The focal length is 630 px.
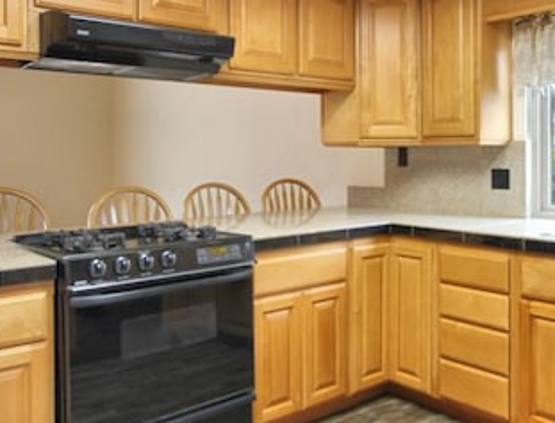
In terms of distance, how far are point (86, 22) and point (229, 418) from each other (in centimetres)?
160

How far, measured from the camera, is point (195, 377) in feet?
7.98

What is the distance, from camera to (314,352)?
9.44 ft

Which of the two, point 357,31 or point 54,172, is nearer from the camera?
point 357,31

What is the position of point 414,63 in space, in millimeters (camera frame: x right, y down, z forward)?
(742, -796, 3289)

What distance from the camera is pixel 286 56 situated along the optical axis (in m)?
3.13

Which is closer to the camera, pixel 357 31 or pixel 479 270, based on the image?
pixel 479 270

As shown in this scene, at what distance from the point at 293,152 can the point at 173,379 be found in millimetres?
2278

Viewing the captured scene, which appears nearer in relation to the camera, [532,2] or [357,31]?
[532,2]

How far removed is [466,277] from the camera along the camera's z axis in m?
2.79

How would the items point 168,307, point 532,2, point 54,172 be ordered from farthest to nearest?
point 54,172 → point 532,2 → point 168,307

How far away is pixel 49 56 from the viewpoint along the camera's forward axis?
2.44 m

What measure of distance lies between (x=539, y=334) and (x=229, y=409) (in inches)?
50.7

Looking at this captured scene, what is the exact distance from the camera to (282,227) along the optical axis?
296 cm

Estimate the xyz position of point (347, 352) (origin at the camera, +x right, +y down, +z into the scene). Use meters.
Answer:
(0.34, 0.67, 3.01)

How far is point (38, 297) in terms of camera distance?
210 centimetres

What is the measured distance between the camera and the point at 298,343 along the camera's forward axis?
2.82 metres

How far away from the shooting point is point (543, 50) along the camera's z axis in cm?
294

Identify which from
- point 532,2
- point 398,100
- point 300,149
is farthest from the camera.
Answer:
point 300,149

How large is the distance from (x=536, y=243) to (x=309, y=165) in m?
1.98

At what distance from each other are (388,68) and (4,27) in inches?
74.2

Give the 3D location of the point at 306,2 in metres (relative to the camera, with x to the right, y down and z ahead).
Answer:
(0.15, -1.08, 3.18)

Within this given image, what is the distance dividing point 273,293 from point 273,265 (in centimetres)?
12
